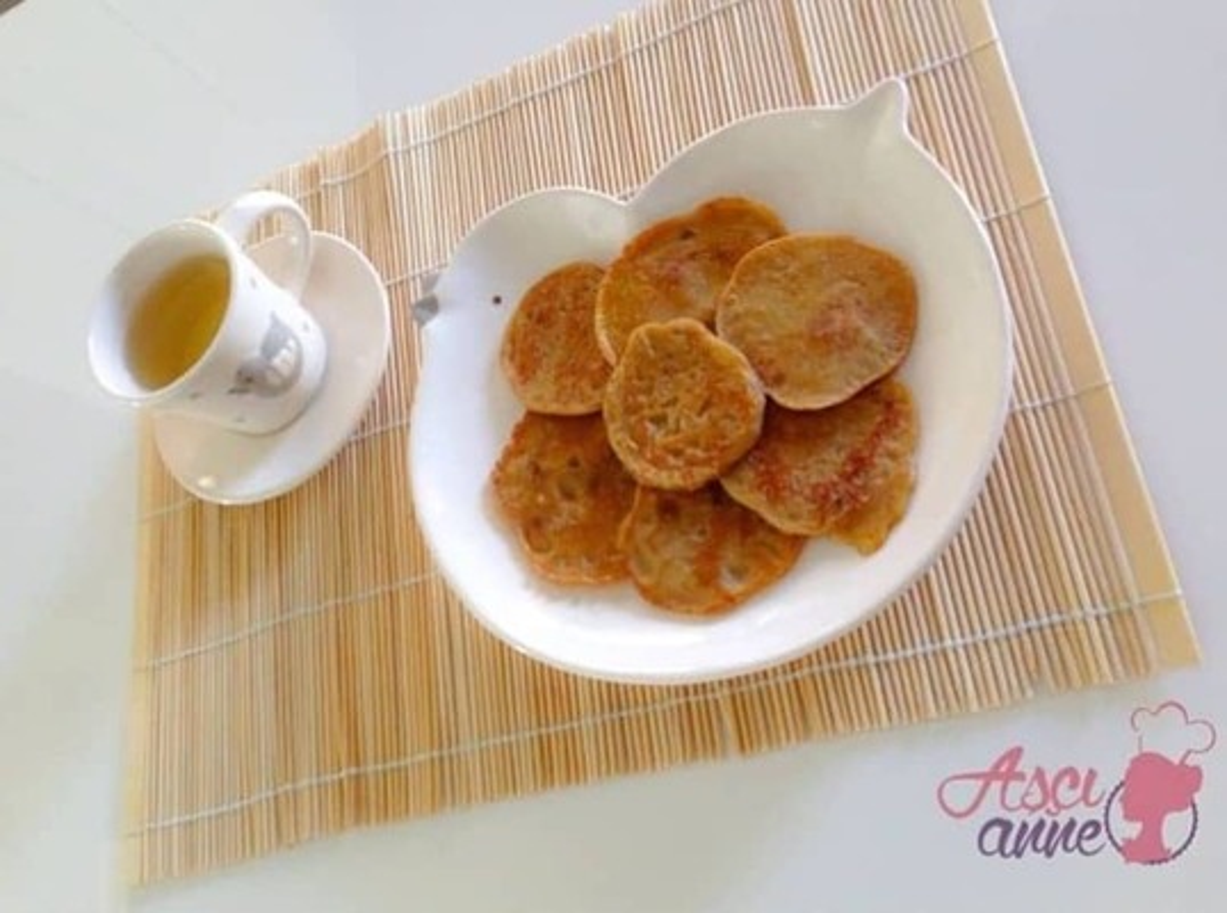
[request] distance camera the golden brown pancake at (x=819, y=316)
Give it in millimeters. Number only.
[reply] 604
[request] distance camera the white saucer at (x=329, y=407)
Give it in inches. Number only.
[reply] 28.1
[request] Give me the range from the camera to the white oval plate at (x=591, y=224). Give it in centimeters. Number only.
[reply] 66.3
